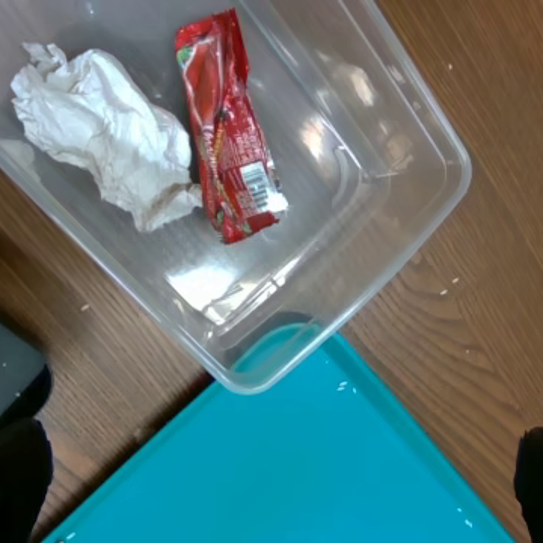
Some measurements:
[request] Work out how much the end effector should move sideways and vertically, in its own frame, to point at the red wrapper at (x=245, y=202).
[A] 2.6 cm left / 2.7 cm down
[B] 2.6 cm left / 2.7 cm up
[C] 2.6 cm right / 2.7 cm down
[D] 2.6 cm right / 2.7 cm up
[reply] A
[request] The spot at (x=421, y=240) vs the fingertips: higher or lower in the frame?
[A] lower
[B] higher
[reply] B
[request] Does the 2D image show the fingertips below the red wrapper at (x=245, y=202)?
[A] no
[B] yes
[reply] B
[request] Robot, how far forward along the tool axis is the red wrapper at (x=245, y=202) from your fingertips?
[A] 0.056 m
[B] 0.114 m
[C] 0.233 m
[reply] C
